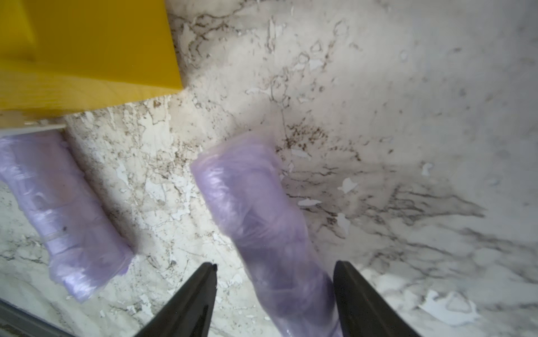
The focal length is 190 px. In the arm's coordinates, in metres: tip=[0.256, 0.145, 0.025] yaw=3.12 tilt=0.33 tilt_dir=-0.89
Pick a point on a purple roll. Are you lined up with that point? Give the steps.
Purple roll: at (90, 253)
Where the gripper would land: (271, 275)
Offset right in the picture ≈ -0.119 m
Offset up in the picture ≈ -0.007 m (measured parallel to the ground, though from here the point appears above the landing spot)
Picture right, in the arm's axes = (cos(yaw), sin(yaw)) = (cos(3.12), sin(3.12)) = (-1.000, 0.022)
Picture up, in the arm's axes = (-sin(yaw), cos(yaw)) = (-0.022, -1.000)
Move = offset right · picture right + offset up · picture up = -0.119 · (-1.000, 0.022) + (-0.007) · (-0.022, -1.000) = (0.119, 0.004) m
Target = tip + move = (0.256, 0.145) + (0.119, 0.004) = (0.375, 0.149) m
Length of the move = √(0.119² + 0.004²) = 0.119 m
Lined up (within 0.02 m)? 0.119 ≥ 0.02, so no
